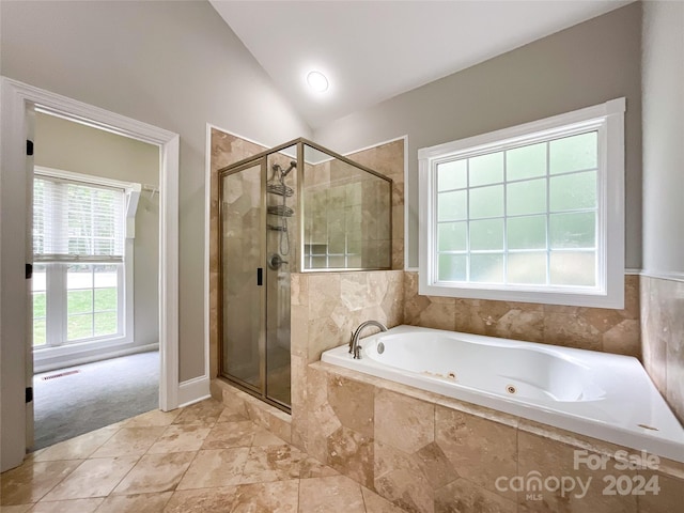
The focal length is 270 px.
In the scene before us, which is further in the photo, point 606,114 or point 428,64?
point 428,64

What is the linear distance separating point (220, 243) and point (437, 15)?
2366 mm

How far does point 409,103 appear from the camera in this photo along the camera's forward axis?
8.03ft

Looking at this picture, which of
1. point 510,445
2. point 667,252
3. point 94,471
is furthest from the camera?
point 94,471

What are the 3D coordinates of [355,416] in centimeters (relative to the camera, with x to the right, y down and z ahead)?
(7, 79, 133)

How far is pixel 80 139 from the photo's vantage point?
294cm

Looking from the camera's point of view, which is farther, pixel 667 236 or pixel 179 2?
pixel 179 2

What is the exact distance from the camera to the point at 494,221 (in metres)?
2.17

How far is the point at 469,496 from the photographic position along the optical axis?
1.02 meters

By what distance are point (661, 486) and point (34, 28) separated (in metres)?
3.27

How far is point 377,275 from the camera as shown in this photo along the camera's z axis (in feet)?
7.06

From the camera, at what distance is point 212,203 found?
229cm

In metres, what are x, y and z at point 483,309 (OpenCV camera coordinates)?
(1.08, 0.41, 2.07)

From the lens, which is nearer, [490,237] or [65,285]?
[490,237]

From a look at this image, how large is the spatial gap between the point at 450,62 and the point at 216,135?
6.58 feet

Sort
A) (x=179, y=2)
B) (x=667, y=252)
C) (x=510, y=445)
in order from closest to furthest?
(x=510, y=445) < (x=667, y=252) < (x=179, y=2)

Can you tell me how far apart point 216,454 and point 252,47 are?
3.22 meters

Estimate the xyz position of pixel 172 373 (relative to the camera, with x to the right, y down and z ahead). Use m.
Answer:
(-1.26, 0.87, 2.01)

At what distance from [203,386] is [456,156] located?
2.83m

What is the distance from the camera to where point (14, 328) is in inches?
56.7

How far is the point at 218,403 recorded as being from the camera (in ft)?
7.01

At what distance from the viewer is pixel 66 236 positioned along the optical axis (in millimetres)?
2945

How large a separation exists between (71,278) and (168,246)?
1.99m
